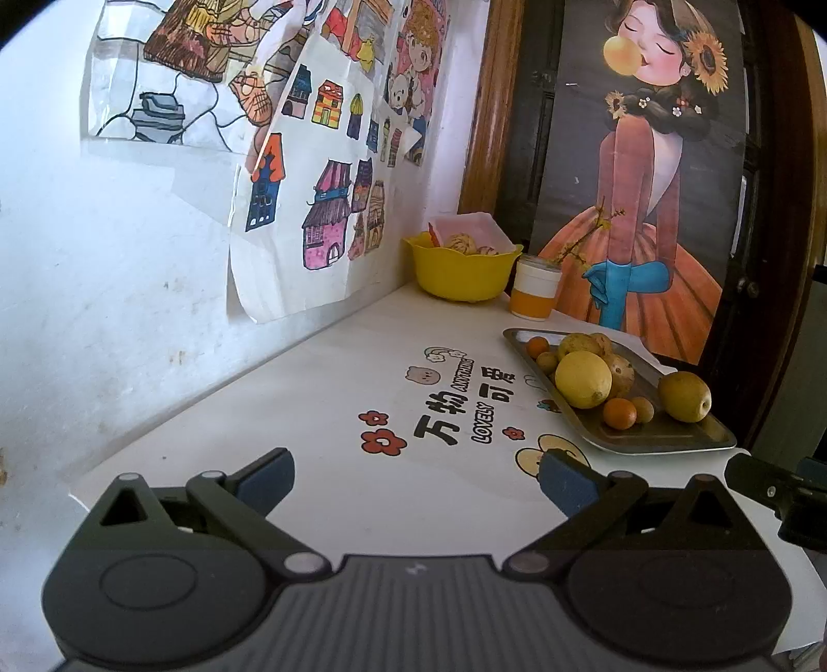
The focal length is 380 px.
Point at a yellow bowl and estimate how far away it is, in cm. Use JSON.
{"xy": [446, 274], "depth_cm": 62.2}
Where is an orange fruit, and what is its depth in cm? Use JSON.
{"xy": [618, 411], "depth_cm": 31.3}
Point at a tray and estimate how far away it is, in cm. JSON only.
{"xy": [664, 434], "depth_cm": 31.4}
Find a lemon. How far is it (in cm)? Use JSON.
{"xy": [581, 376], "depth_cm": 33.3}
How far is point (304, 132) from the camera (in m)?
0.276
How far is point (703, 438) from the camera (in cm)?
30.6
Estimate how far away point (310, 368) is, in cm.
33.2
